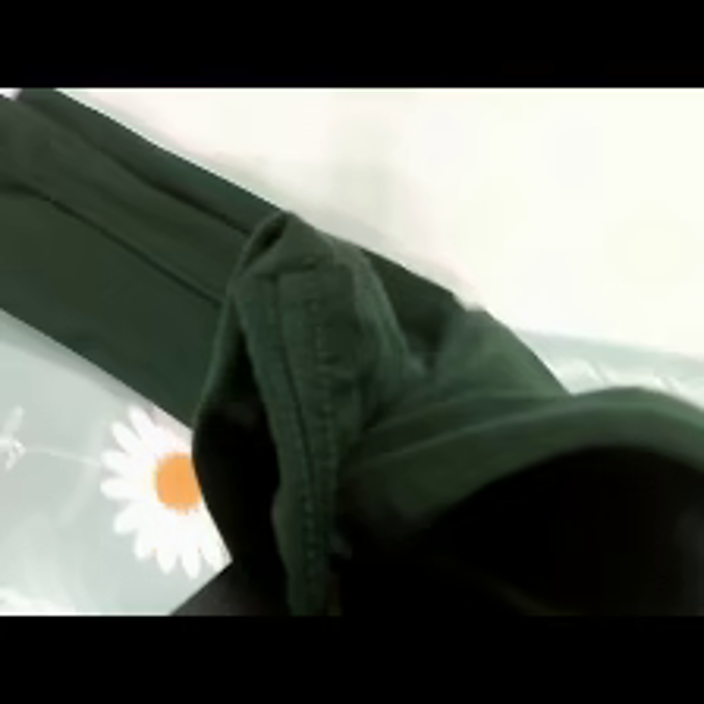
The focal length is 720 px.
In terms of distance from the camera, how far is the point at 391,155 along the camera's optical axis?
43.7cm

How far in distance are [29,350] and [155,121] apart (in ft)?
0.580

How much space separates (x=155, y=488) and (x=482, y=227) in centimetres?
27.2

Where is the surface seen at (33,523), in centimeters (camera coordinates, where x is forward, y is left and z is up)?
(51.6, 19.5, -9.5)

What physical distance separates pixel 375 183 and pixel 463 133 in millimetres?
58

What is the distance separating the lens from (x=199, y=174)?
0.461m

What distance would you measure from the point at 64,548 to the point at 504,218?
0.372 m

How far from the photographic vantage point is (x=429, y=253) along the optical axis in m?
0.437

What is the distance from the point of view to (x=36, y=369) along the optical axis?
49.7 cm

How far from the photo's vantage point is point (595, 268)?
0.412 metres

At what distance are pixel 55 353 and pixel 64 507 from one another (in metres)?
0.109

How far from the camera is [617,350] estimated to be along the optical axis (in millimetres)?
412

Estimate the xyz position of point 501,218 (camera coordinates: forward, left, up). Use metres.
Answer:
(0.423, -0.115, 0.102)

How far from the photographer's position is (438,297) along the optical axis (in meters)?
0.429

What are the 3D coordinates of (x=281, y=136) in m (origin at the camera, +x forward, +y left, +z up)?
(0.454, 0.015, 0.161)

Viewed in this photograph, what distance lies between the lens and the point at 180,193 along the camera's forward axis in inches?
18.01

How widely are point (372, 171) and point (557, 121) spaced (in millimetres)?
108

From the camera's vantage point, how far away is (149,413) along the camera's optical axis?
482 mm
